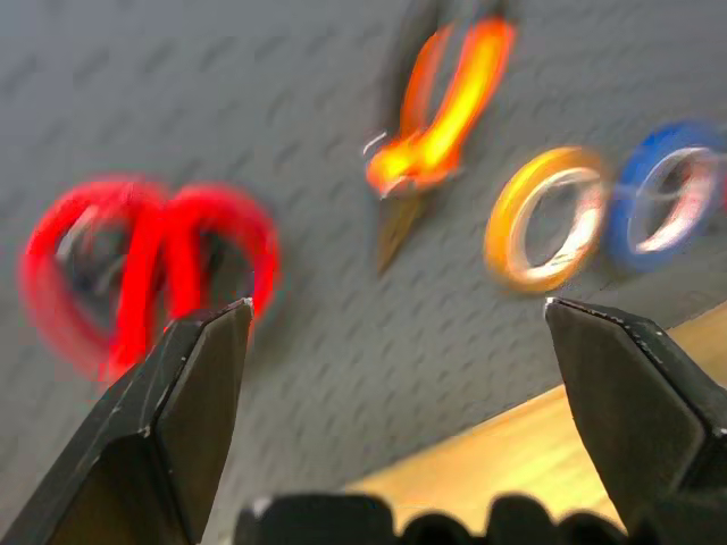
Input: At what distance from the camera does the scissors at (148,273) appear?
A: 18.1 centimeters
B: 9.0 centimeters
Output: A
Input: Report the depth value at the spot at pixel (524,416).
A: 6.0 centimeters
B: 39.6 centimeters
C: 21.2 centimeters
D: 11.3 centimeters
Output: B
Input: Distance of the spot at pixel (433,342) from the lens?
A: 190.0 centimeters
B: 32.2 centimeters
C: 58.2 centimeters
D: 105.2 centimeters
Output: B
Input: From where this photo was taken, how far away is the spot at pixel (184,430)?
A: 3.8 centimeters
B: 12.1 centimeters
C: 21.7 centimeters
D: 6.8 centimeters
Output: D
Input: The spot at pixel (172,27) and the spot at pixel (408,284): which is further from the camera?
A: the spot at pixel (408,284)
B: the spot at pixel (172,27)
Output: A
